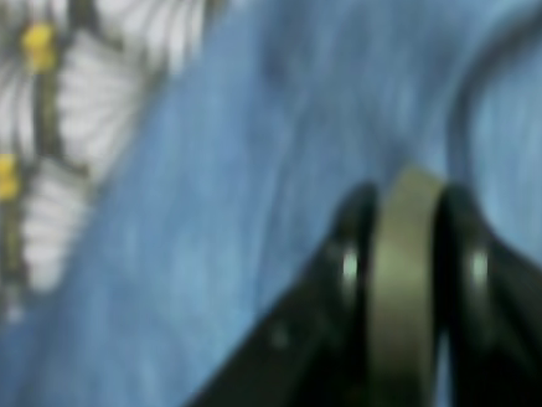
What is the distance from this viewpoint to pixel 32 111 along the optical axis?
160 millimetres

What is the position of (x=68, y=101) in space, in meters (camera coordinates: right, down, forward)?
(-0.040, -0.021, 0.160)

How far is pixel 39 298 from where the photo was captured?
5.99 inches

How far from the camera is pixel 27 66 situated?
0.161m

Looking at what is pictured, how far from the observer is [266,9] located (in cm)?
15.4

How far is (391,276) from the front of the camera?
0.094m

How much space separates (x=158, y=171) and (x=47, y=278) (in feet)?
0.104

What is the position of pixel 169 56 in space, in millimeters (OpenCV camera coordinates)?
(-20, -31, 160)

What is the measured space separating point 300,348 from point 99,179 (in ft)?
0.290

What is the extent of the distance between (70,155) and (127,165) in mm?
13

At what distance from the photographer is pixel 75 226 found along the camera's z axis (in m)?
0.156

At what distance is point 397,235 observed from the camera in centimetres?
9.8

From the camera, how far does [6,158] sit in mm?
160

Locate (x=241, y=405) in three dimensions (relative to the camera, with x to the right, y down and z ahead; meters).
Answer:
(-0.003, 0.022, 0.074)

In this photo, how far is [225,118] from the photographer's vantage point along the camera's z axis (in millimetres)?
150
